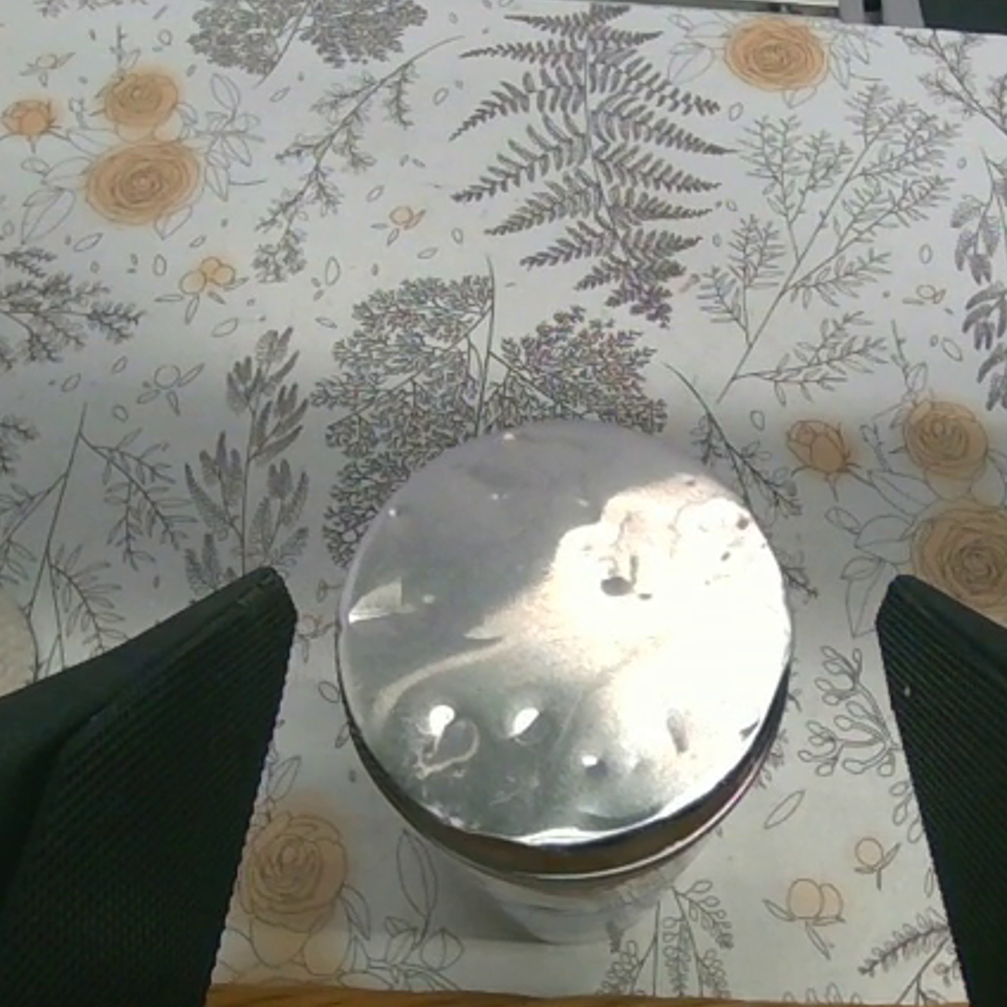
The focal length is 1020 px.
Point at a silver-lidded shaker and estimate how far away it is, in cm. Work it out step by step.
Location: (566, 632)
Opposite edges: (412, 825), (715, 481)
Apparent size = √((715 - 412)² + (825 - 481)²) = 458 px
True size ≈ 5.6 cm
Depth = focal length × true size / apparent size = 1020 × 5.6 / 458 = 12.5 cm
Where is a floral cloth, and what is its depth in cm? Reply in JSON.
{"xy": [134, 241], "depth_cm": 34.2}
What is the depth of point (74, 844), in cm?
8.5
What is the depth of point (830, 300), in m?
0.339
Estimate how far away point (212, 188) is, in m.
0.354
